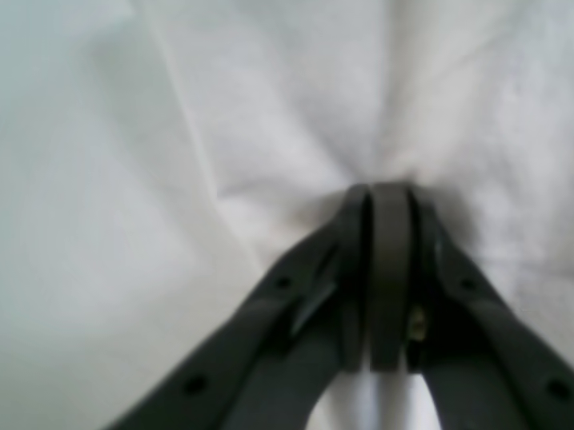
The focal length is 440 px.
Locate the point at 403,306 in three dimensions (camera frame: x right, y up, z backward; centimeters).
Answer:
(2.5, -2.0, -9.1)

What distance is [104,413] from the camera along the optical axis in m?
0.14

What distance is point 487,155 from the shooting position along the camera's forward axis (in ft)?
0.36

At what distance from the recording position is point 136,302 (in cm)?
13.3

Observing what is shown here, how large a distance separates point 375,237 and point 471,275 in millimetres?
22

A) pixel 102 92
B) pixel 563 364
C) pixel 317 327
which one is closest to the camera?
pixel 563 364

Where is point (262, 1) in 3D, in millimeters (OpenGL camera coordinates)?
(-5, 54, -118)

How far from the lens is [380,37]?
0.12 meters

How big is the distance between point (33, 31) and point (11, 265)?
6.2 centimetres

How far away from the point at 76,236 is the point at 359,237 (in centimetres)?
8.1

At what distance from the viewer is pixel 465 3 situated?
0.358 ft

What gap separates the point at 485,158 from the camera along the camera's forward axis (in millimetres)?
110

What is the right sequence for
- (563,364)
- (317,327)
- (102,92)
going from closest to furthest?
(563,364), (317,327), (102,92)

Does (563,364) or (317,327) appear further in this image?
(317,327)

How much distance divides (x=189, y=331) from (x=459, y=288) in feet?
0.27

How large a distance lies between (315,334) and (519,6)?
0.10 meters

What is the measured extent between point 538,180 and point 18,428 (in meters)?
0.17

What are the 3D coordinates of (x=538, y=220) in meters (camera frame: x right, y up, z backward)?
(0.070, -0.001, -0.110)

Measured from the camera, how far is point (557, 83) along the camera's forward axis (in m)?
0.11

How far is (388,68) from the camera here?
0.12 m

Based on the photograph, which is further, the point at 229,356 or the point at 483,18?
the point at 483,18

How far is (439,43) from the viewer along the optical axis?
4.44 inches
